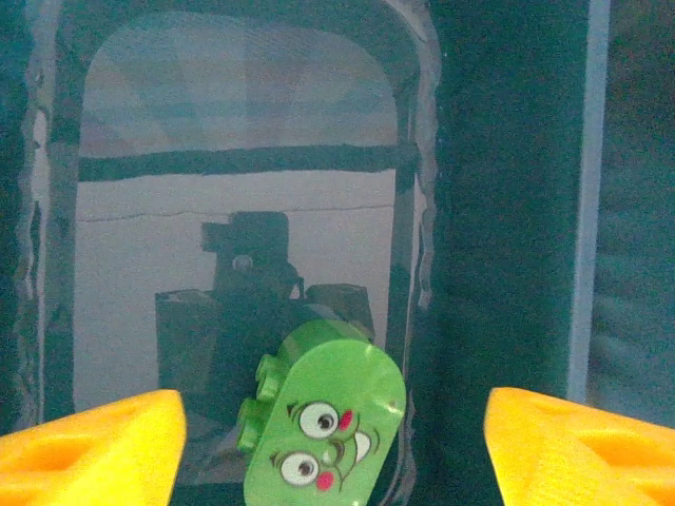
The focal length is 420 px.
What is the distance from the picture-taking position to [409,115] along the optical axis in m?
0.153

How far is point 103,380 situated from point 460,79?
15.7cm

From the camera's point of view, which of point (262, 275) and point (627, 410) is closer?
point (262, 275)

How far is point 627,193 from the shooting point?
175 mm

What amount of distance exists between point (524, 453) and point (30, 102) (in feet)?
0.521

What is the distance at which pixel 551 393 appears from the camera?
10.8 centimetres

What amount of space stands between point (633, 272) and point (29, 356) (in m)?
0.231

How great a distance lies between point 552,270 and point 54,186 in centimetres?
15.0

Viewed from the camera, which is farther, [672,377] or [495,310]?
[672,377]

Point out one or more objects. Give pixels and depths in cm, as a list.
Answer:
- green brick (327,422): 11.5 cm

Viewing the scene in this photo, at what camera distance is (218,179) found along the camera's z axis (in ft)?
0.465

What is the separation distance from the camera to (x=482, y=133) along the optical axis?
5.19 inches

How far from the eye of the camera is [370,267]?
0.152m

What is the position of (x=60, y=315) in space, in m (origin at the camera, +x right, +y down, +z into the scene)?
(-0.088, 0.020, 0.133)

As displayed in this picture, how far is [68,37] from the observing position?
0.417 ft

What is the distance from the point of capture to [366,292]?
0.153 m

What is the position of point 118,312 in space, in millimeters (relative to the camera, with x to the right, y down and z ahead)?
(-71, 19, 137)
